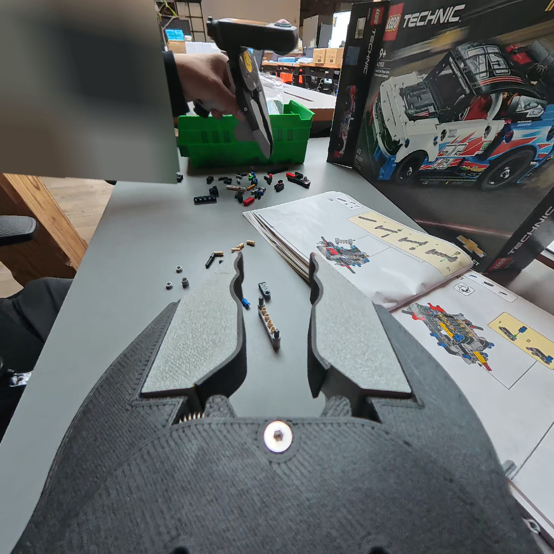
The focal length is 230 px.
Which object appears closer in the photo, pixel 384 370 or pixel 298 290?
pixel 384 370

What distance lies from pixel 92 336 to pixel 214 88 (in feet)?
1.274

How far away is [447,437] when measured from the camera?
53mm

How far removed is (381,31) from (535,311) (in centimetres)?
49.4

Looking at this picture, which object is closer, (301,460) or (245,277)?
(301,460)

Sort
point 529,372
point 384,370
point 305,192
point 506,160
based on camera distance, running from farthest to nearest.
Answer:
point 305,192 > point 506,160 > point 529,372 > point 384,370

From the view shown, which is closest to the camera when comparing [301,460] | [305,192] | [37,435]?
[301,460]

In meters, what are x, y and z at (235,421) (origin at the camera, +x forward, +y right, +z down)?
(0.052, -0.009, 0.032)

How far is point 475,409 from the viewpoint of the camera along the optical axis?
17.5 centimetres

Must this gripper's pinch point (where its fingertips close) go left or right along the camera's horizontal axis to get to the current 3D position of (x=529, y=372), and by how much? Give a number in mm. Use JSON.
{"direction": "right", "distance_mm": 213}

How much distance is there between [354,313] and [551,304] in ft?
1.052

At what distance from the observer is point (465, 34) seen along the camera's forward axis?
0.274 m

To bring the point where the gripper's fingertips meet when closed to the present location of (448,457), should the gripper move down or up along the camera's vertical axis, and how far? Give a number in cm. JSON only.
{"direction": "down", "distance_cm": 5.3}

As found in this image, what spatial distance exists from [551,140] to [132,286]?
44.1cm

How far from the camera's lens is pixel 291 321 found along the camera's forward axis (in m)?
0.235

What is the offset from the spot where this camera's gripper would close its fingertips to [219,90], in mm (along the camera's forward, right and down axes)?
(215, -91, -281)

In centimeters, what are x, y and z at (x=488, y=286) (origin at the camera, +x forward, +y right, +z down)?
(26.7, 24.2, 1.1)

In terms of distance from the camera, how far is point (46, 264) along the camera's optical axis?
82.8cm

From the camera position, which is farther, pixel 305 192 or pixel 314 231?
pixel 305 192

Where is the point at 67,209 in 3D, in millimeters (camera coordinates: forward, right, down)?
(1798, -1617, -526)

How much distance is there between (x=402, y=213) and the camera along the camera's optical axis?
0.402 m

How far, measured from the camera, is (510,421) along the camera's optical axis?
16.9 centimetres

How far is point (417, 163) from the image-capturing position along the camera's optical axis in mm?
366

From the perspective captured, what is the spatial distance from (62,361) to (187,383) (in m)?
0.216

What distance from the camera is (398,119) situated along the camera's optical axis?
39.5cm

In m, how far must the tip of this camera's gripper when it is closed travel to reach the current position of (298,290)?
0.120

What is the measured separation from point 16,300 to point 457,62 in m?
0.730
